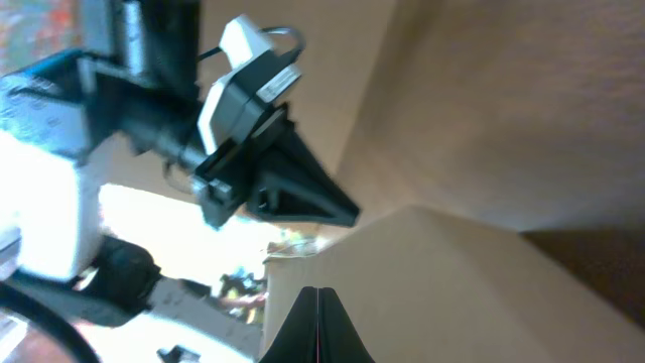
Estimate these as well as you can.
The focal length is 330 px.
From the point at (311, 317), how far is the point at (404, 159), in centimetres? Digits only. -> 48.8
What depth does the camera see the point at (324, 82) at, in centimetres? Digits only. -> 89.8
distance from camera to the point at (373, 105), in centimetres? Digits only. -> 78.6
Tell me whether the point at (162, 39) is closer to the camera than the point at (311, 317). -> no
Distance of the point at (137, 73) from the lens, in centimetres? Digits only. -> 22.5
Tell me if the point at (264, 117) is nearer to the camera than 40 cm. -> yes
how far away is the point at (404, 159) from the camera in this shot
(Unit: centimetres) Digits only. -> 53.5
